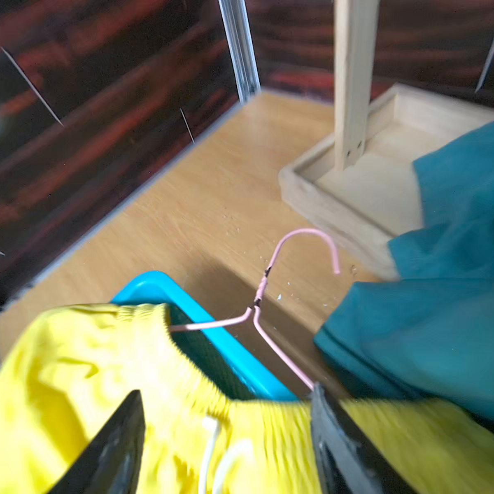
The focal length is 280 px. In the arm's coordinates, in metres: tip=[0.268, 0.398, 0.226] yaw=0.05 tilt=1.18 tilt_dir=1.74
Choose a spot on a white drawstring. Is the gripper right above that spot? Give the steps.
White drawstring: at (241, 448)
Spot straight below the gripper: (267, 441)
Offset right in the image: about -0.017 m
Offset up in the image: about -0.003 m
Image right, in the arm's axes = (cos(yaw), sin(yaw)) = (cos(0.05), sin(0.05)) = (0.999, 0.050)
Image up, in the arm's axes = (-sin(yaw), cos(yaw)) = (-0.050, 0.999)
Move = offset right * image right + offset up * image up = -0.017 * (0.999, 0.050) + (-0.003) * (-0.050, 0.999) = (-0.017, -0.004) m
New position = tip + move = (0.268, 0.398) + (-0.017, -0.004) = (0.251, 0.394) m
Length of the move = sqrt((-0.017)^2 + (-0.004)^2) = 0.017 m
Lined up (within 0.02 m)? 0.017 < 0.02, so yes
